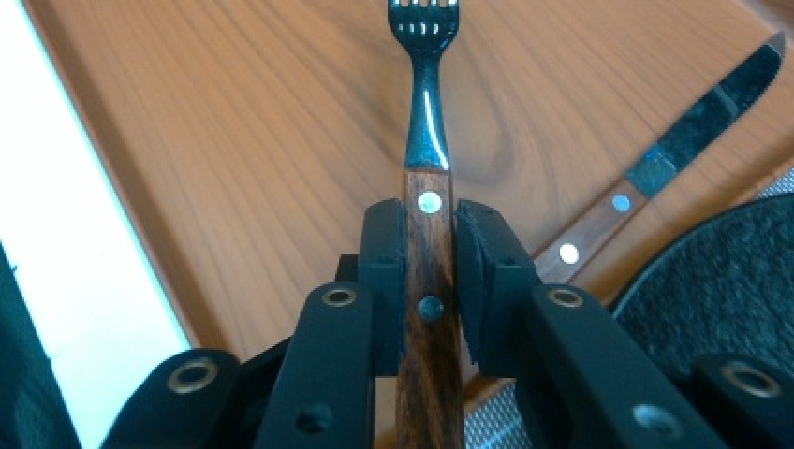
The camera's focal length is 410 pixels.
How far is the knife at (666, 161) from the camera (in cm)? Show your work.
Actual span ≈ 1.3 cm
Endpoints: (652, 146), (678, 173)
Span in pixels = √((678 − 652)² + (173 − 146)²) = 37 px
Depth = focal length × actual span / span in pixels = 410 × 1.3 / 37 = 14.4 cm
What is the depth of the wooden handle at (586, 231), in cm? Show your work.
Actual span ≈ 1.2 cm
Endpoints: (575, 220), (602, 247)
Span in pixels = √((602 − 575)² + (247 − 220)²) = 38 px
Depth = focal length × actual span / span in pixels = 410 × 1.2 / 38 = 12.9 cm
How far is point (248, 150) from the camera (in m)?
0.155
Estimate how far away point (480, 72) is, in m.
0.166
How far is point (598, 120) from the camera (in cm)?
15.8
